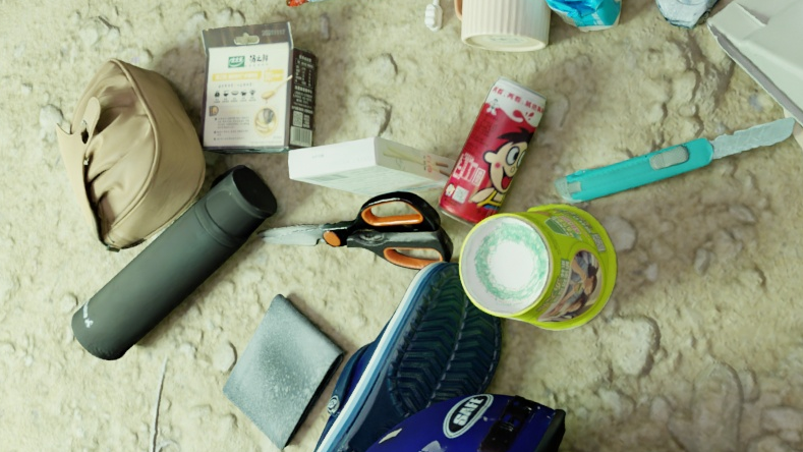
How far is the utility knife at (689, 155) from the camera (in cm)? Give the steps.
Edge pixels: (558, 192), (793, 129)
Physical size parallel to the image plane ≈ 20.3 cm
Size in the image = sqrt((793 - 558)^2 + (192 - 129)^2) = 243 px
Focal length ≈ 930 px
Distance from the camera = focal length * physical size / size in the image = 930 * 20.3 / 243 = 77.7 cm
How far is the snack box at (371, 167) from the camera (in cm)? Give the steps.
Edge pixels: (288, 173), (453, 160)
Physical size parallel to the image plane ≈ 14.6 cm
Size in the image = sqrt((453 - 288)^2 + (173 - 160)^2) = 166 px
Distance from the camera = focal length * physical size / size in the image = 930 * 14.6 / 166 = 81.8 cm
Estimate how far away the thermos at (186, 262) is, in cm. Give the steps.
Edge pixels: (84, 349), (264, 181)
Physical size parallel to the image plane ≈ 25.5 cm
Size in the image = sqrt((264 - 84)^2 + (349 - 181)^2) = 246 px
Distance from the camera = focal length * physical size / size in the image = 930 * 25.5 / 246 = 96.4 cm
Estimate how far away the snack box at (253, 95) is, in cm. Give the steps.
Edge pixels: (259, 24), (259, 152)
Physical size parallel to the image plane ≈ 13.1 cm
Size in the image = 152 - 24 = 128 px
Distance from the camera = focal length * physical size / size in the image = 930 * 13.1 / 128 = 95.2 cm
